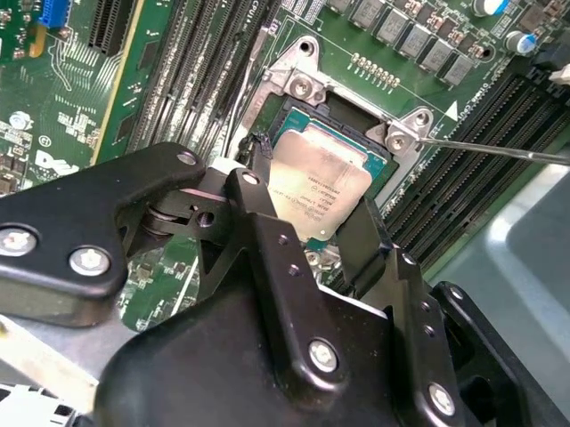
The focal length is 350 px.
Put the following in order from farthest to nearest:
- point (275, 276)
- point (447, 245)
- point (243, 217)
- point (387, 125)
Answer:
point (447, 245) > point (387, 125) > point (243, 217) > point (275, 276)

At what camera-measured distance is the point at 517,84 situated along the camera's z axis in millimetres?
140

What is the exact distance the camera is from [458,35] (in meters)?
0.132

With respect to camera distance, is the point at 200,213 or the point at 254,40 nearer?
the point at 200,213

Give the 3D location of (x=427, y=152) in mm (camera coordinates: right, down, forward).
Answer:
(64, -26, 156)

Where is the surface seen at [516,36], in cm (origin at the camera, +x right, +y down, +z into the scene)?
(8.6, -6.4, 12.9)

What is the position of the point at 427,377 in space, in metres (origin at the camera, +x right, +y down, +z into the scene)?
(0.029, 0.034, 0.072)

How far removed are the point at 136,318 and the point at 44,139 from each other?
0.375 ft

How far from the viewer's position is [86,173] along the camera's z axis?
0.081 metres

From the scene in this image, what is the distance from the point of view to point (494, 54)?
13.6 centimetres

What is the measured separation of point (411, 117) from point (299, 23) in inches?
2.32

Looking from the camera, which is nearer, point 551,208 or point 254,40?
point 254,40

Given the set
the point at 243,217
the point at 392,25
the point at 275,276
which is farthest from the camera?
the point at 392,25

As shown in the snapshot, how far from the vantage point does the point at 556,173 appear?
0.518 ft

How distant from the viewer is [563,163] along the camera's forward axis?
9.3cm

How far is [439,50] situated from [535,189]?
0.277ft

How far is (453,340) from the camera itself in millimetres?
108

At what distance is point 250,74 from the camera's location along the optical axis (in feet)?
0.457

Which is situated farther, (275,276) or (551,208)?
(551,208)

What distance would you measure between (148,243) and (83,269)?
1.69 inches

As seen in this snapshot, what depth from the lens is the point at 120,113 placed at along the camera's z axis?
125 millimetres

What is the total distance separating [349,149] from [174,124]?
0.244ft

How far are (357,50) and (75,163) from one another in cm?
13.4
